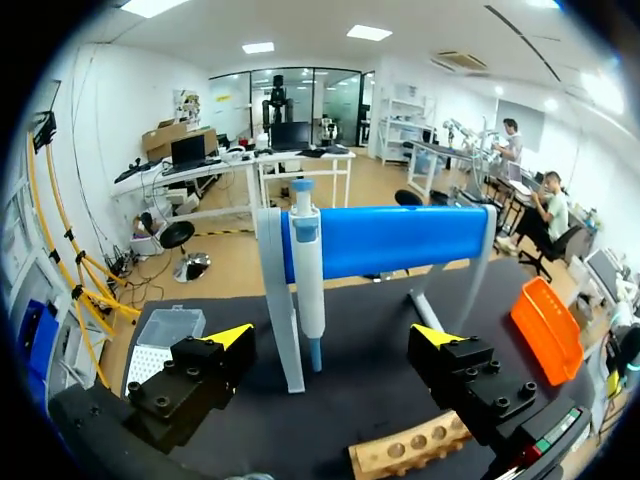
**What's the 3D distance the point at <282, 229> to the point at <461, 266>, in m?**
About 1.981 meters.

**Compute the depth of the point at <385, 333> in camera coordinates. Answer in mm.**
Approximately 382 millimeters.

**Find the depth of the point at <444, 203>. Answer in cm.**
The point at <444, 203> sits about 228.0 centimeters away.

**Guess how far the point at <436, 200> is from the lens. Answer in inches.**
Maybe 91.0 inches.

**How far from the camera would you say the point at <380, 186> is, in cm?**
304.9 centimeters, roughly.

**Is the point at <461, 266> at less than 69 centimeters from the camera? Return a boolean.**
False

